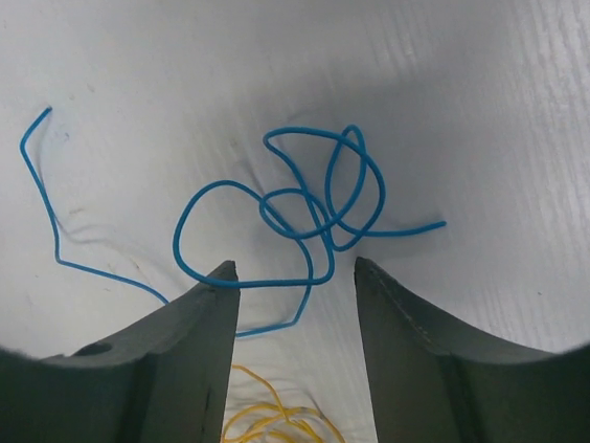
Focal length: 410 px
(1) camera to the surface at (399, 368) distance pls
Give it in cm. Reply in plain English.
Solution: Measured from the camera, the surface at (399, 368) is 8.6 centimetres away.
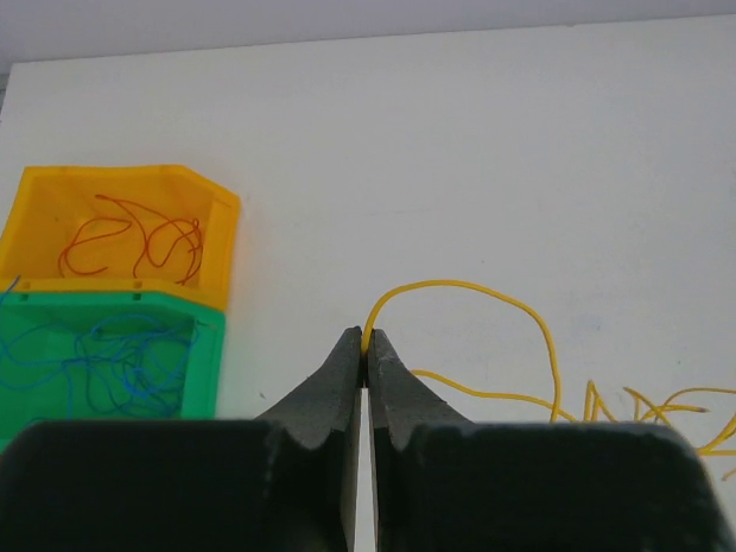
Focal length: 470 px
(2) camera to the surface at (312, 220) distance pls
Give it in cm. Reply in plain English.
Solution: Measured from the camera, the surface at (312, 220) is 47.9 centimetres away.
